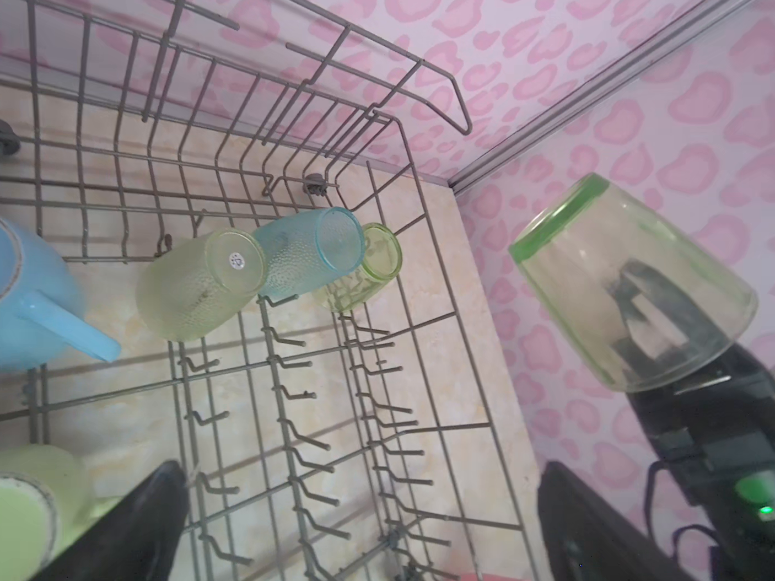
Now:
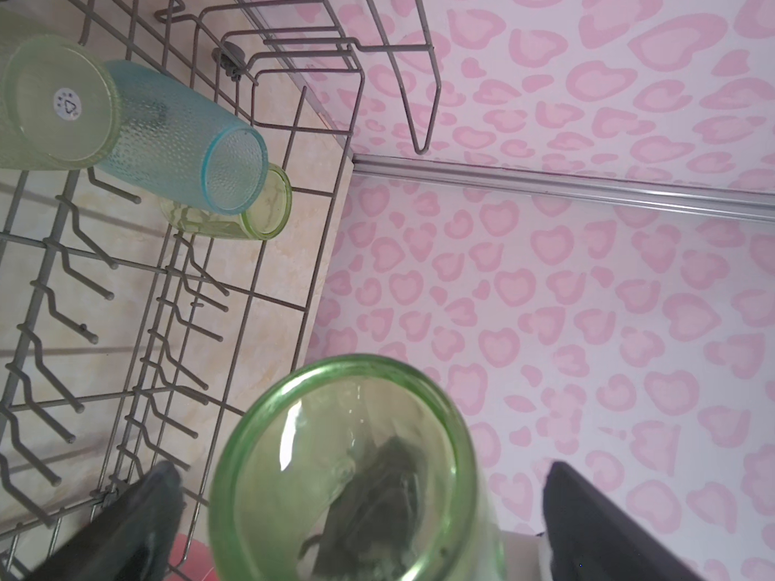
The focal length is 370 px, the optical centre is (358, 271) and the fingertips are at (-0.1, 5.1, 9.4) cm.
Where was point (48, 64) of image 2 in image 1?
[220, 246]
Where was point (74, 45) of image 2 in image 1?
[226, 230]
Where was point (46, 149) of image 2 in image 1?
[238, 290]
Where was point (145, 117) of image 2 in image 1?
[278, 247]
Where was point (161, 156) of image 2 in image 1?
[297, 263]
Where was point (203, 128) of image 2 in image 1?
[307, 228]
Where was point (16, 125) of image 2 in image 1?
[221, 284]
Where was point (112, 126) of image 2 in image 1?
[262, 259]
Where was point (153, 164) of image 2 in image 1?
[296, 271]
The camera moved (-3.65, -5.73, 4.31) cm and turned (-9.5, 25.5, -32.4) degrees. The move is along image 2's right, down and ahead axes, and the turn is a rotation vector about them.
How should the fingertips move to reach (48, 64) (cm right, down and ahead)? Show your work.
Match in image 1: (220, 246)
Lens distortion: small, but non-square pixels can throw off triangulation
Estimated depth ≈ 15.9 cm
Right of the camera ≈ -13.3 cm
Down from the camera ≈ -8.4 cm
Offset = (right, down, depth) - fingertips = (-13.3, -8.4, 15.9) - (-0.1, 5.1, 9.4) = (-13.2, -13.5, 6.5) cm
If I closed now, would that point be between the fingertips? no
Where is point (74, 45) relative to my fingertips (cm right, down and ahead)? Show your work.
Match in image 1: (226, 230)
Lens distortion: small, but non-square pixels can throw off triangulation
Estimated depth ≈ 16.6 cm
Right of the camera ≈ -12.8 cm
Down from the camera ≈ -9.5 cm
Offset = (right, down, depth) - fingertips = (-12.8, -9.5, 16.6) - (-0.1, 5.1, 9.4) = (-12.7, -14.6, 7.2) cm
If I closed now, would that point be between the fingertips? no
